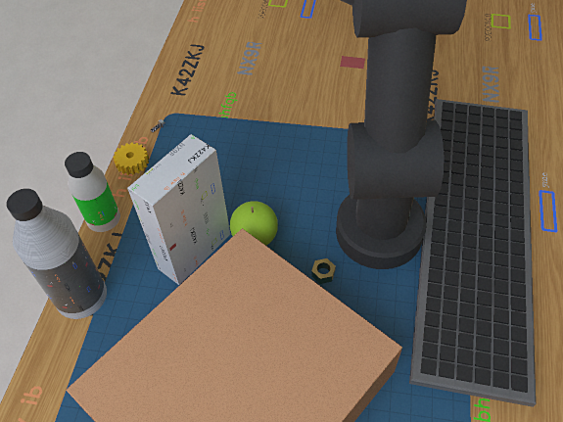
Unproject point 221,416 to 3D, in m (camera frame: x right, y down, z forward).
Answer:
(-0.057, 0.196, 0.587)

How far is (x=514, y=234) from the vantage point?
76.0 cm

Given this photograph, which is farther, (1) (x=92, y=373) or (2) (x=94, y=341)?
(2) (x=94, y=341)

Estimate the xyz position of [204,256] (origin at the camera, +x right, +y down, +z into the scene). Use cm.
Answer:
(-9.6, 5.6, 76.2)

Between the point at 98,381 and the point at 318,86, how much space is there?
0.549m

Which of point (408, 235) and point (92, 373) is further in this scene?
point (408, 235)

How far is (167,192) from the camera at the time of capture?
62.5 cm

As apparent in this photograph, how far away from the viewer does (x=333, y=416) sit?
584 mm

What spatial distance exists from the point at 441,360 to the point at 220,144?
0.424 metres

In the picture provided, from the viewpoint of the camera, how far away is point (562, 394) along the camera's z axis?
663mm

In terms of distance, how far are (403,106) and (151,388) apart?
0.370 meters

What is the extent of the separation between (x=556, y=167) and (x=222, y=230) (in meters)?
0.464

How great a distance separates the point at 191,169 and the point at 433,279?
31.1cm

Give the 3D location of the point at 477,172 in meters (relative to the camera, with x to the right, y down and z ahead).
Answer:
(0.260, -0.051, 0.818)

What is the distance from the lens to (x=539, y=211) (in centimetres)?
80.2

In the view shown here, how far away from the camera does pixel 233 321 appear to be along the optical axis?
0.645 meters

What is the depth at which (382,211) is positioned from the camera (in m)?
0.693

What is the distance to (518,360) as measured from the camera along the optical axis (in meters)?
0.666

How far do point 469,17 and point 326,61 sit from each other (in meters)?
0.265

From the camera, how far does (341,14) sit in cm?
105.1
